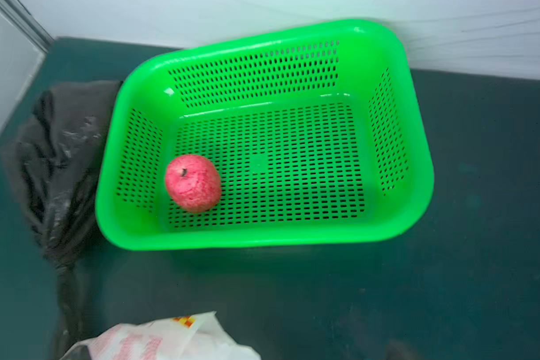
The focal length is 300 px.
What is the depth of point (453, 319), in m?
0.326
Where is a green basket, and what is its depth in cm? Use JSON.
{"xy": [295, 106], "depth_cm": 46.6}
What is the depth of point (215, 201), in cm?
40.8
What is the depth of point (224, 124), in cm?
48.4
